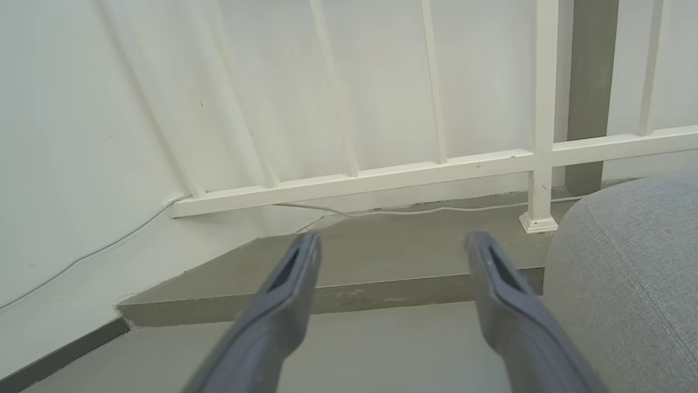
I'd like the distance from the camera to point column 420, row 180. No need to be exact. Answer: Roughly 78 centimeters.
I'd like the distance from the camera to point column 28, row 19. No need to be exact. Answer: Roughly 71 centimeters.
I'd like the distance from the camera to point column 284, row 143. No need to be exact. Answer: Roughly 105 centimeters.
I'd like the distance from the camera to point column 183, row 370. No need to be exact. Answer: Roughly 76 centimeters.
